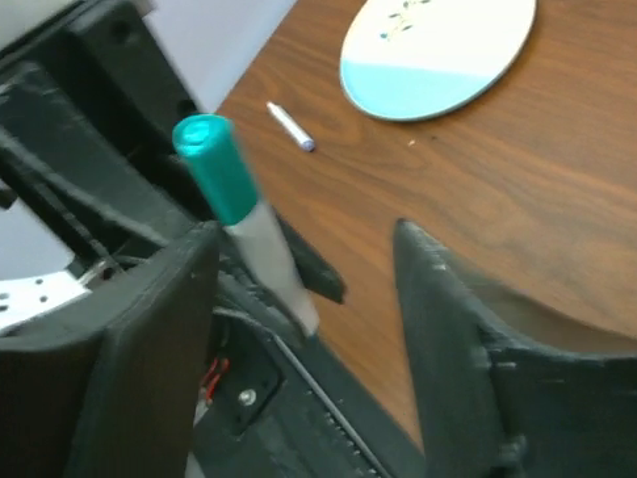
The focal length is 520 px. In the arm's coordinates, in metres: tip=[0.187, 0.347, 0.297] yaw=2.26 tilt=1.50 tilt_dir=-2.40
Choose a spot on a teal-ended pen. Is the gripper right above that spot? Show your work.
Teal-ended pen: pixel (202, 137)
Spot straight below the gripper: (558, 395)
Error right in the picture ≈ -0.001 m
Error up in the picture ≈ 0.010 m
Picture right, in the arm's axes = (cos(yaw), sin(yaw)) = (cos(2.26), sin(2.26)) = (-0.636, 0.772)
Picture up, in the arm's axes = (-sin(yaw), cos(yaw)) = (-0.772, -0.636)
Move = error right * picture right + error up * picture up = -0.001 * (-0.636, 0.772) + 0.010 * (-0.772, -0.636) = (-0.007, -0.007) m
New position = tip + move = (0.187, 0.347) + (-0.007, -0.007) = (0.180, 0.340) m
Distance to move = sqrt((-0.007)^2 + (-0.007)^2) = 0.010 m
Lined up (within 0.02 m)? 0.010 < 0.02, so yes
